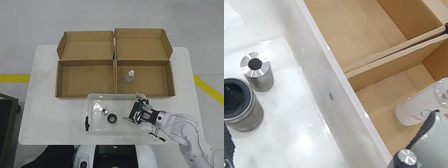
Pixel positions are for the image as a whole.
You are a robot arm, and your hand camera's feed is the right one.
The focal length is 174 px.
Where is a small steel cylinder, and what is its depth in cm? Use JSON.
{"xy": [257, 72], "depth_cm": 21.7}
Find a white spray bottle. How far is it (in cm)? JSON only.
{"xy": [440, 98], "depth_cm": 18.6}
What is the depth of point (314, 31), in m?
0.193
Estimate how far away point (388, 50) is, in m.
0.236
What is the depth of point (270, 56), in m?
0.283
